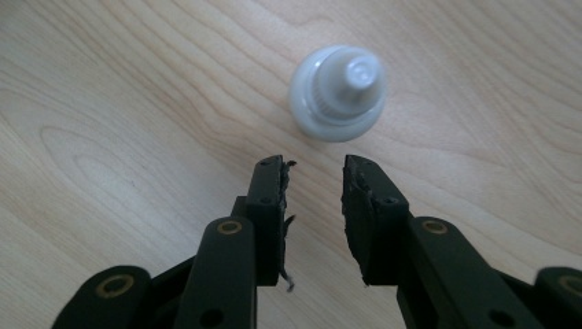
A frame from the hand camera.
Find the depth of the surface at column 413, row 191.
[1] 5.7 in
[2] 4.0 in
1

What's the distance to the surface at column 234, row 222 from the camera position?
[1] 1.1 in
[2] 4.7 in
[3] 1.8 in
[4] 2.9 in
4

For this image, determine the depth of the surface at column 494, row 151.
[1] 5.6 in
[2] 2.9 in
1

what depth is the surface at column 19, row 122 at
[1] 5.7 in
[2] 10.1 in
1

